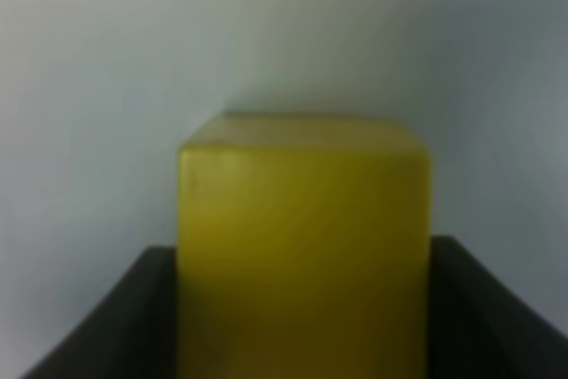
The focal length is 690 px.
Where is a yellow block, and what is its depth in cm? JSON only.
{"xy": [303, 248], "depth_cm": 12.0}
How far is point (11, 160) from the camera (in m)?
0.15
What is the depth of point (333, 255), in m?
0.12
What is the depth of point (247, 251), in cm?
12.0
